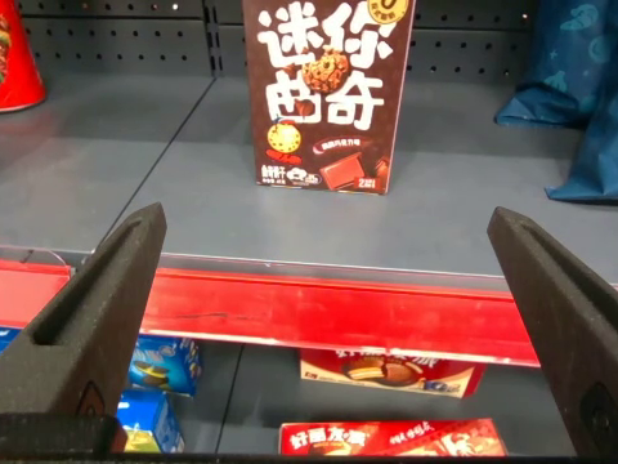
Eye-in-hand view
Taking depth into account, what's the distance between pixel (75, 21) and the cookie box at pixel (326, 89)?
Approximately 0.352 m
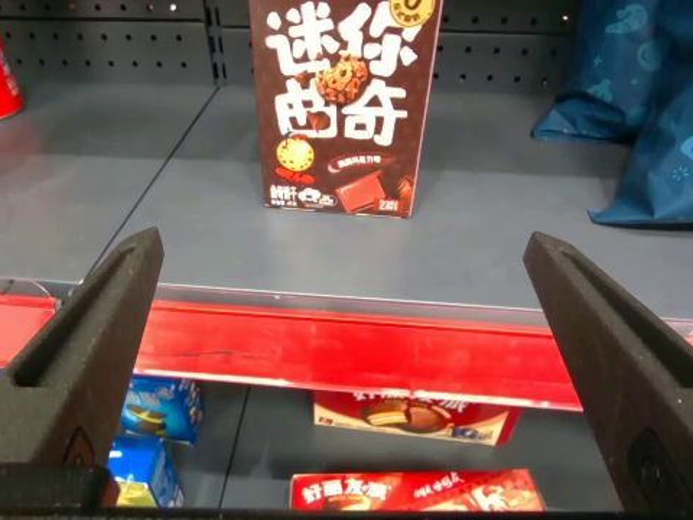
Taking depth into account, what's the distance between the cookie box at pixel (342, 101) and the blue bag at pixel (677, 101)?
Approximately 0.197 m
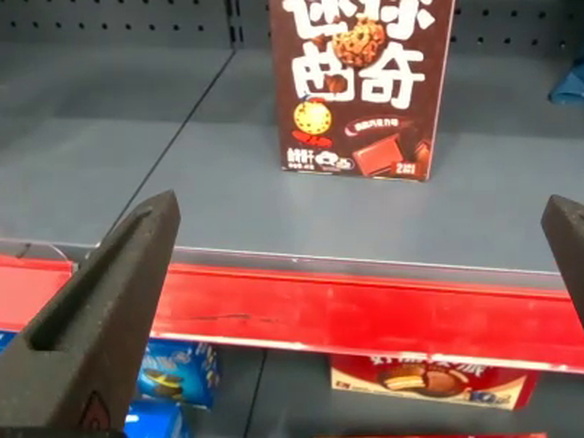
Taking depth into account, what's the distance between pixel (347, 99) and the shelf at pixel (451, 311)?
Approximately 0.128 m
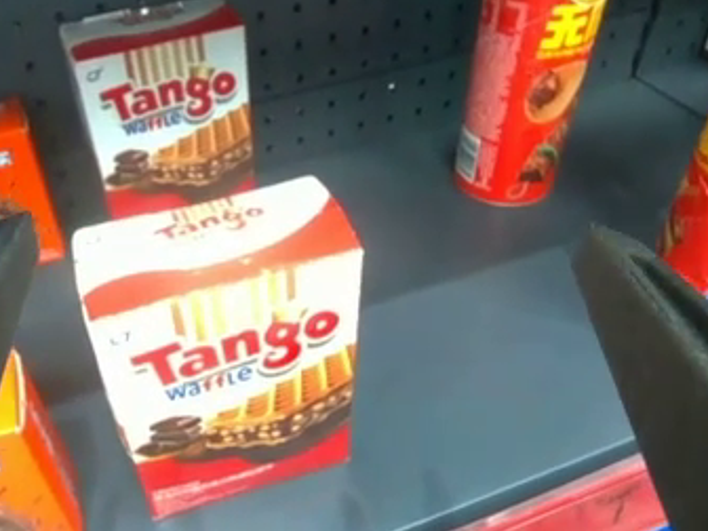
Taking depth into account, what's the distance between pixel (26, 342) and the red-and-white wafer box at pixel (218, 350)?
Approximately 0.201 m
